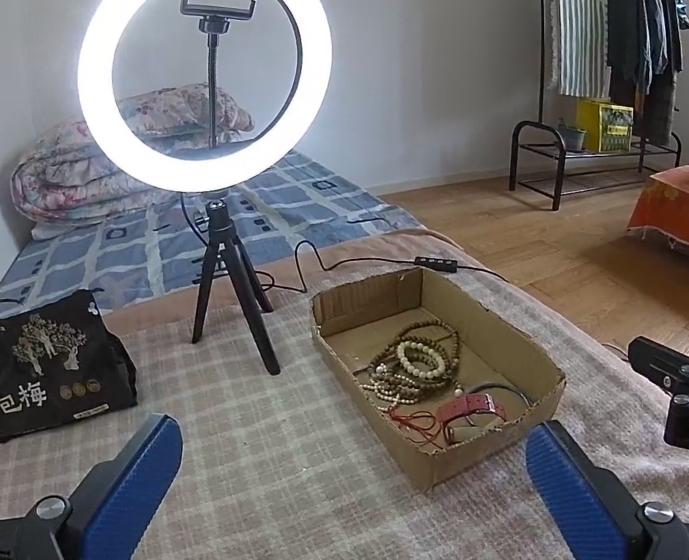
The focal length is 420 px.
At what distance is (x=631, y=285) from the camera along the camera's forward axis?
3.901ft

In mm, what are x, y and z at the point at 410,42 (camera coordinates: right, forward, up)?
(298, 1713, 1101)

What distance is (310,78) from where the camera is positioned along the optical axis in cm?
40.9

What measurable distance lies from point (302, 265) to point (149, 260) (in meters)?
0.355

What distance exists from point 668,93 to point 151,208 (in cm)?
267.3

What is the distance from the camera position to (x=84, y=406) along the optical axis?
398 mm

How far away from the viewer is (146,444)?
8.6 centimetres

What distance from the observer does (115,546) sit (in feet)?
0.204

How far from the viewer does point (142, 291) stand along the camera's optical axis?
2.284ft

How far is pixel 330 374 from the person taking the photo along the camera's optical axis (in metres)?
0.470

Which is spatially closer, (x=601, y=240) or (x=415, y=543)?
(x=415, y=543)

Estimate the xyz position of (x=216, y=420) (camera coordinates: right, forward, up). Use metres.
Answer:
(-0.136, 0.413, -0.147)

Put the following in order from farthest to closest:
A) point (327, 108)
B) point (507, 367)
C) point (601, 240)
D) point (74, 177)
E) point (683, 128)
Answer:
point (683, 128)
point (327, 108)
point (601, 240)
point (74, 177)
point (507, 367)

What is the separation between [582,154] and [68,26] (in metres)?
2.366

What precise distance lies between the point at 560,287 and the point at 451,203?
787 mm

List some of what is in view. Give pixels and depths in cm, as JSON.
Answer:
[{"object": "black snack bag", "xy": [33, 375], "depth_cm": 37.4}, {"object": "tripod", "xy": [248, 307], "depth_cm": 47.7}, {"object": "red watch strap", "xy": [472, 407], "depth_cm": 32.8}, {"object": "open cardboard box", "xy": [542, 380], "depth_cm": 38.1}]

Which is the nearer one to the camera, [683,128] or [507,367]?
[507,367]

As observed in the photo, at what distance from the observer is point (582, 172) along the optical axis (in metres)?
2.256
